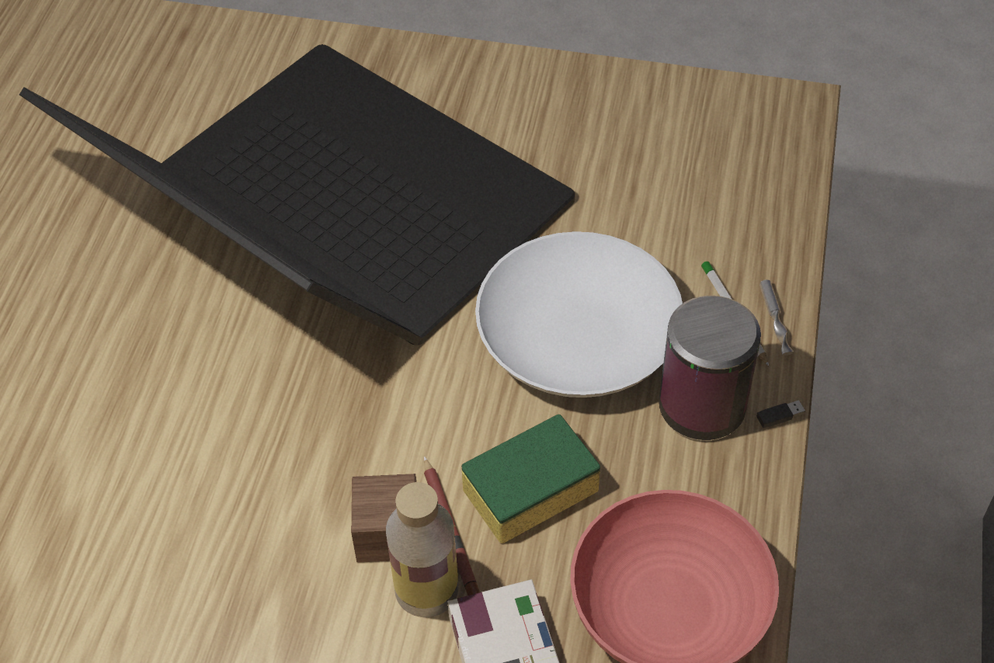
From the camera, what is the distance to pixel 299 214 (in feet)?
4.594

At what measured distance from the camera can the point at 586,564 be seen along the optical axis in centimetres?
115.2

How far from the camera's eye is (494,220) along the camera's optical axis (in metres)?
1.392

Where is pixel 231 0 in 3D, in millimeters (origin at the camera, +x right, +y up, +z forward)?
(-499, 621, 2795)

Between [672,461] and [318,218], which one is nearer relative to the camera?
[672,461]

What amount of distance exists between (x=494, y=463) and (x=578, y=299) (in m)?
0.212

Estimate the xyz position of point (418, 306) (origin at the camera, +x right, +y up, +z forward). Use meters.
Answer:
(-0.070, 0.023, 1.331)

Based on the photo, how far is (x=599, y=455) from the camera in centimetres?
124.5

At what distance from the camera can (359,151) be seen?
144.9 cm

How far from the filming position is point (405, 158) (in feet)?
4.733

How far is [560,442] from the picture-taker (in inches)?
47.56

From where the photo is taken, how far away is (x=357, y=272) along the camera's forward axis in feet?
4.447

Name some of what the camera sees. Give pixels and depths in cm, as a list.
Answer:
- laptop (352,191): 141.6 cm

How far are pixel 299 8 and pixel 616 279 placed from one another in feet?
5.289

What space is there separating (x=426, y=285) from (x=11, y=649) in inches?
18.36

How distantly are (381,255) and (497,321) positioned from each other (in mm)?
135

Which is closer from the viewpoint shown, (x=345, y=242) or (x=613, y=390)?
(x=613, y=390)
